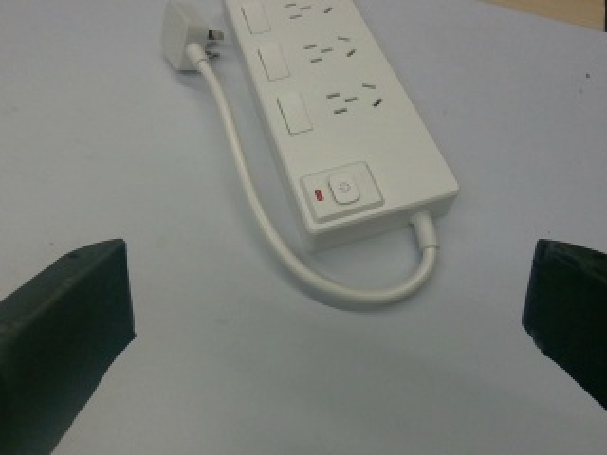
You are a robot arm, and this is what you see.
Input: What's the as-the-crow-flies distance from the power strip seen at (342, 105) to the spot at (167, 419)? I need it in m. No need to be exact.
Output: The actual distance between the power strip seen at (342, 105) and the spot at (167, 419) is close to 0.19 m.
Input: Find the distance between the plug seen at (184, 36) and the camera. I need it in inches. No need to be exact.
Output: The camera is separated from the plug seen at (184, 36) by 10 in.
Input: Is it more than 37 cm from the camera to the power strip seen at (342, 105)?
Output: Nope.
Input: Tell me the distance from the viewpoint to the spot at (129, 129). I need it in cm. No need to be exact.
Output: The camera sees the spot at (129, 129) at a depth of 26 cm.
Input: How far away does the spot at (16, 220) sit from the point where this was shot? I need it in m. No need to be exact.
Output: Measured from the camera, the spot at (16, 220) is 0.23 m away.
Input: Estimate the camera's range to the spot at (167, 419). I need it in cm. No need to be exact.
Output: The depth of the spot at (167, 419) is 19 cm.
